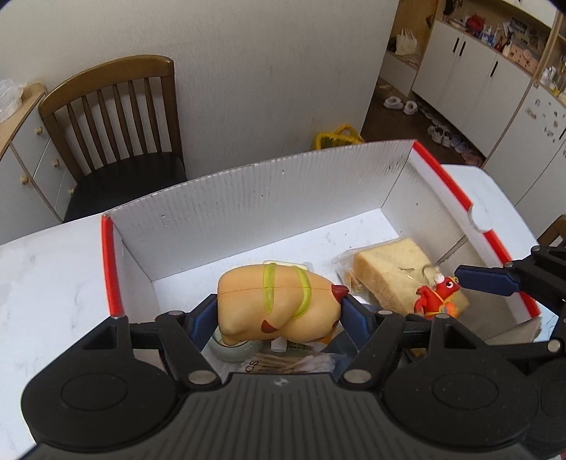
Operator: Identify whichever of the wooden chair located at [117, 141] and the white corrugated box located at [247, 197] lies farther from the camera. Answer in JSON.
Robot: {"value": "wooden chair"}
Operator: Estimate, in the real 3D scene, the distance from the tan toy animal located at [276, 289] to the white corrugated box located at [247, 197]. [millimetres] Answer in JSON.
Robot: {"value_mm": 96}
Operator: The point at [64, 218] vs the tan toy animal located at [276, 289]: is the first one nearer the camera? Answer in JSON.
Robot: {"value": false}
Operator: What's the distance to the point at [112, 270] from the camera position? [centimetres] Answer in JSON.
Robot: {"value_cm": 13.4}
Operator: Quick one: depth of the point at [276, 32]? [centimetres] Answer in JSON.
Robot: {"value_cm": 70.3}
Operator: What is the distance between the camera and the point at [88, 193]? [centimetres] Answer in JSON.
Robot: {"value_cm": 70.2}
